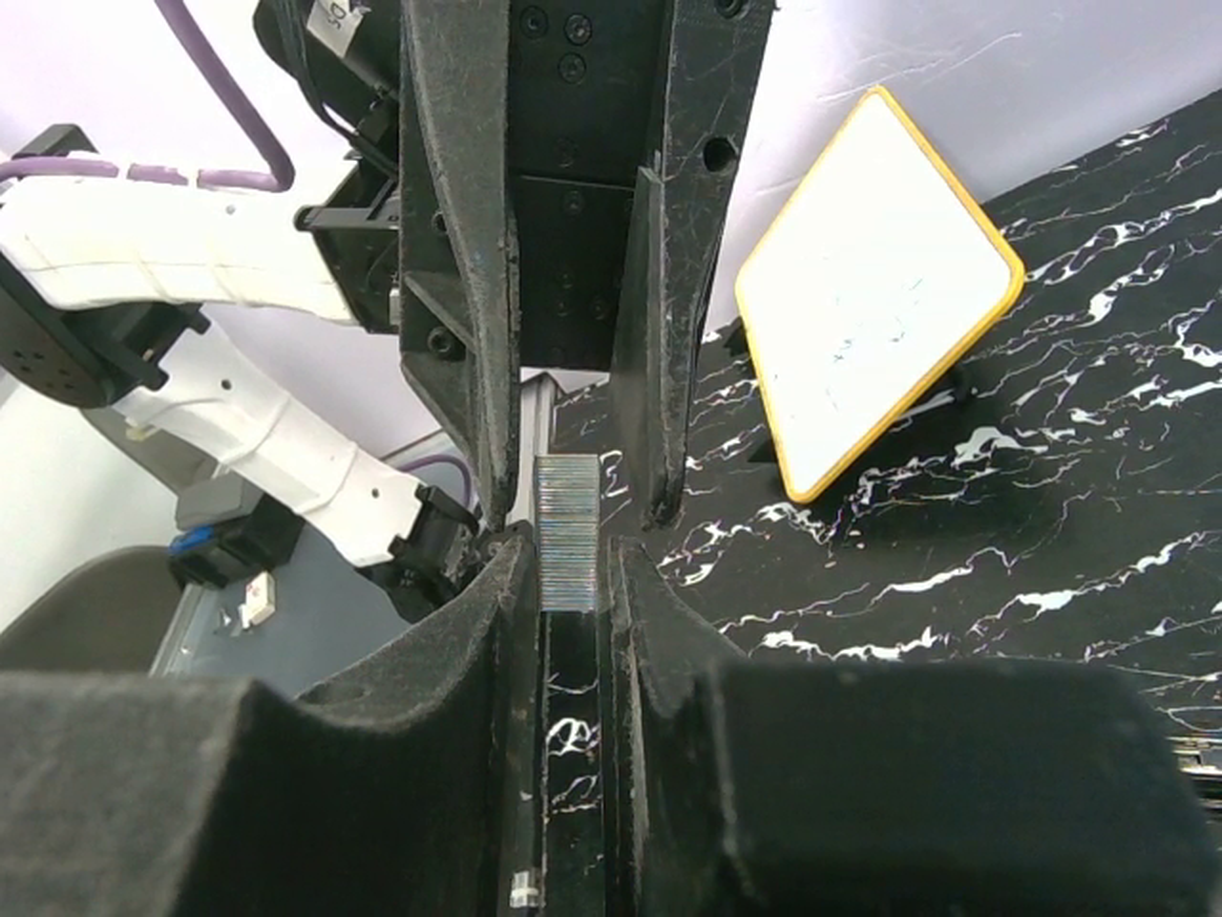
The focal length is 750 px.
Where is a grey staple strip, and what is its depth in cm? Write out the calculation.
Position in the image: (566, 478)
Opposite edges: (568, 455), (568, 610)
Size in the image = 610 - 455 = 155 px
Actual size ~ 3.1 cm
Depth = focal length * actual size / size in the image = 750 * 3.1 / 155 = 15.0 cm
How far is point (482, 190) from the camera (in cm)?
14.5
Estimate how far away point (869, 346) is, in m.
0.507
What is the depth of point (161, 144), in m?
0.676
